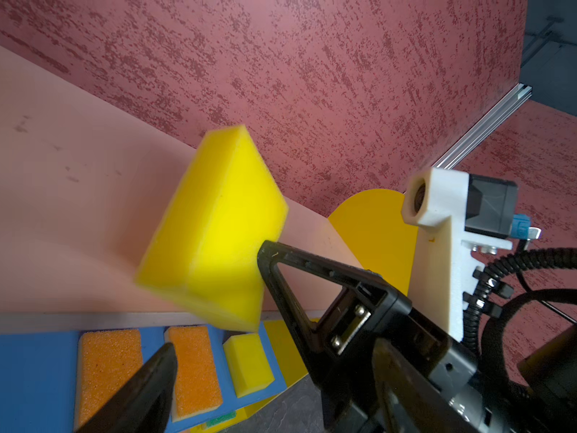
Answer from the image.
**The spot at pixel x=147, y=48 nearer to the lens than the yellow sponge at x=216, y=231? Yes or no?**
No.

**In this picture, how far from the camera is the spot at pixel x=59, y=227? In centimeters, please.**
11.0 centimeters.

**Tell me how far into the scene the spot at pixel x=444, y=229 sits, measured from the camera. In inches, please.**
5.7 inches.

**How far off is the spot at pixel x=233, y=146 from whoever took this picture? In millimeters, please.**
132 millimeters.

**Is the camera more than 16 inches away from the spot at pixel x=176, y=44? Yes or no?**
No.

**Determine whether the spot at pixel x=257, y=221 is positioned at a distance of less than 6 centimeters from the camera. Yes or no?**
No.

